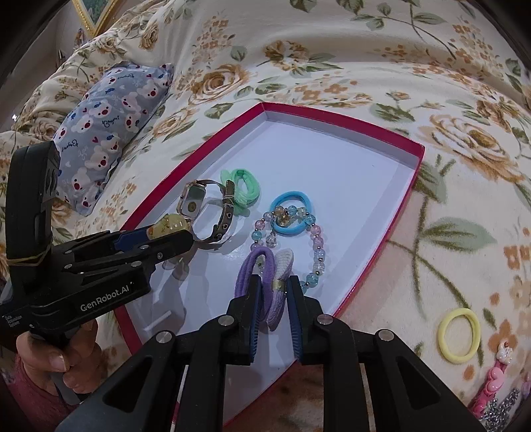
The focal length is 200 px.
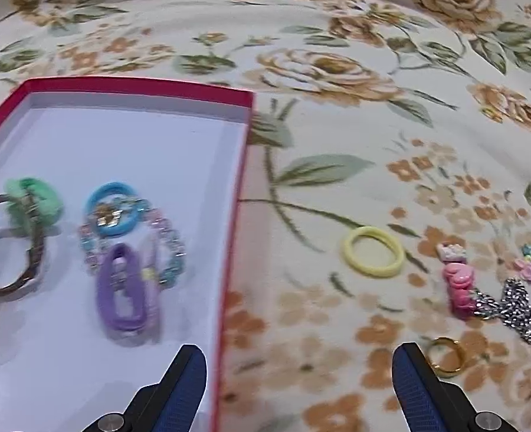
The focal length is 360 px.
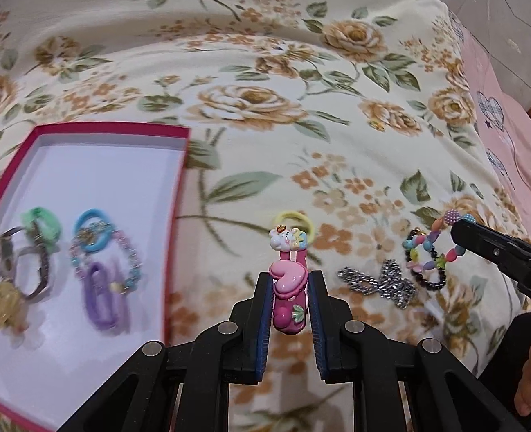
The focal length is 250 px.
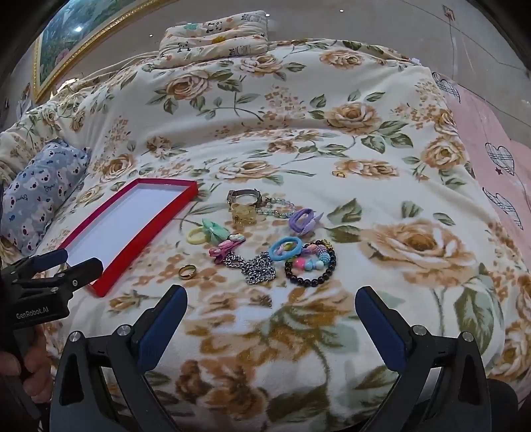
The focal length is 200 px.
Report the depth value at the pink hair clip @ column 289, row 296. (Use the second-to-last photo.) 11.7 cm
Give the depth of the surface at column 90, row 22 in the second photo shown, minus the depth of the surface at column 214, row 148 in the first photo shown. 16.8 cm
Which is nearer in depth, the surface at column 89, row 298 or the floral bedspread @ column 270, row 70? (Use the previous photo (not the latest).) The surface at column 89, row 298
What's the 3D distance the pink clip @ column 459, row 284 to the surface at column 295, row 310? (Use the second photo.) 10.3 cm
